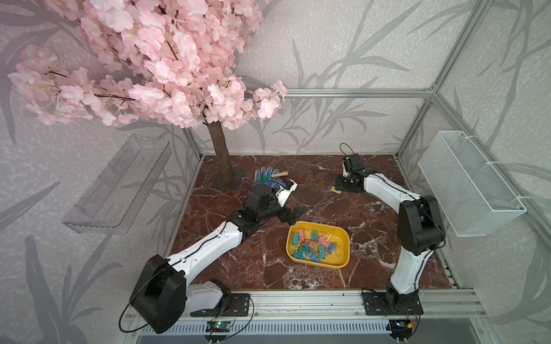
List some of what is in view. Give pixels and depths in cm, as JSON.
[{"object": "blue binder clip", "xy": [333, 245], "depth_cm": 87.8}, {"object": "yellow plastic storage tray", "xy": [340, 235], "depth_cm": 90.2}, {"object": "pink binder clip", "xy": [323, 241], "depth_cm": 87.1}, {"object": "teal binder clip", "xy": [296, 238], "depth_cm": 88.9}, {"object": "green wooden-handled garden tool", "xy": [263, 178], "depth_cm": 111.9}, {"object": "blue dotted work glove", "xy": [264, 175], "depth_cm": 113.7}]
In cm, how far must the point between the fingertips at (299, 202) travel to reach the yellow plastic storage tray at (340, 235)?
26.6
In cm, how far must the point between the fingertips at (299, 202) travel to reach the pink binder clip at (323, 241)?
22.0
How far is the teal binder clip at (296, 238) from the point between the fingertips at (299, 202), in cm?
19.5
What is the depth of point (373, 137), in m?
1.199
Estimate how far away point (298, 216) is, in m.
0.710
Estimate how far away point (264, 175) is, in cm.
113.8
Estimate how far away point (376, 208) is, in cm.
101.2
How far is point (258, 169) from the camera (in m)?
1.171
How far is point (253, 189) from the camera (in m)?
0.621
